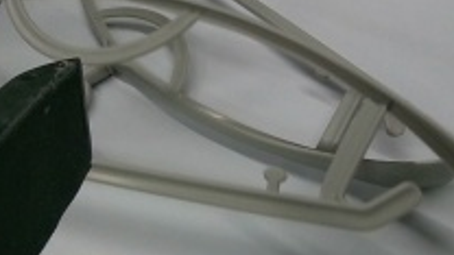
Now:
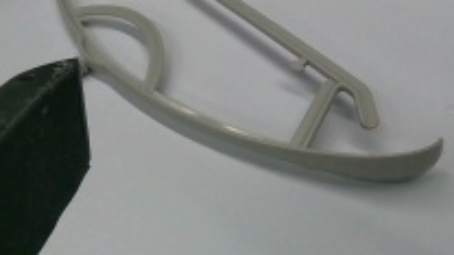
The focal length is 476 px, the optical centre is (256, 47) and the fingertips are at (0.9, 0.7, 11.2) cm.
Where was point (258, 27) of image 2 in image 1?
[283, 32]
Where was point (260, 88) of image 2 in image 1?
[284, 93]
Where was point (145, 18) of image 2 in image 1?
[169, 21]
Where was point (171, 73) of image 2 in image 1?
[195, 76]
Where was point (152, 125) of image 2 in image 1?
[177, 128]
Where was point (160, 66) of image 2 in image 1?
[184, 69]
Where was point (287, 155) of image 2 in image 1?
[311, 161]
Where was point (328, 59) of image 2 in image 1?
[353, 66]
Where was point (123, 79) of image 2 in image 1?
[148, 81]
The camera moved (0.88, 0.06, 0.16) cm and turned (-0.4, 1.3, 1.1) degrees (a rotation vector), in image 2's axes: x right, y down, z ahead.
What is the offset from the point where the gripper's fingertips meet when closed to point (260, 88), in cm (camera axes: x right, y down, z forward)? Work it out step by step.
Same point in image 1: (284, 93)
Lens distortion: small
Corrected for the turn = (284, 93) rotated by (0.4, -1.3, -1.1) degrees = (274, 89)
Parallax in x = 274 − 260 = 14 px
Pixels from centre = 274 − 256 = 18 px
Depth = (focal length × move right − pixels from centre × move ahead) / parallax = (476 × 0.88 − 18 × 0.16) / 14 = (418.88 − 2.88) / 14 = 416 / 14 = 29.7 cm
Right of the camera = (x − centre x) × depth / focal length = (260 − 256) × 29.7 / 476 = 0.2 cm
Down from the camera = (y − centre y) × depth / focal length = (88 − 47) × 29.7 / 476 = 2.6 cm
Offset = (right, down, depth) − fingertips = (0.2, 2.6, 29.7) − (0.9, 0.7, 11.2) = (-0.7, 1.9, 18.5) cm
Between the fingers? no
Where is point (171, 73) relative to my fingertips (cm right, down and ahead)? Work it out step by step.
Same point in image 1: (195, 76)
Lens distortion: small
Corrected for the turn = (195, 76) rotated by (0.4, -1.3, -1.1) degrees = (185, 74)
Parallax in x = 185 − 171 = 14 px
Pixels from centre = 185 − 256 = -71 px
Depth = (focal length × move right − pixels from centre × move ahead) / parallax = (476 × 0.88 − (-71) × 0.16) / 14 = (418.88 − (-11.36)) / 14 = 430.24 / 14 = 30.7 cm
Right of the camera = (x − centre x) × depth / focal length = (171 − 256) × 30.7 / 476 = -5.5 cm
Down from the camera = (y − centre y) × depth / focal length = (73 − 47) × 30.7 / 476 = 1.7 cm
Offset = (right, down, depth) − fingertips = (-5.5, 1.7, 30.7) − (0.9, 0.7, 11.2) = (-6.4, 1.0, 19.5) cm
Between the fingers? no
